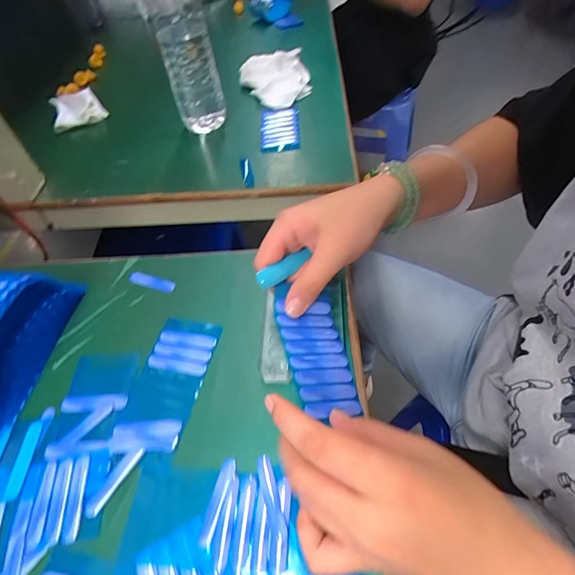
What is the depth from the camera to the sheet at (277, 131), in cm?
51.8
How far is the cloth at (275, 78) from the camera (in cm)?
59.8
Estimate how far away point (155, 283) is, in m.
0.36
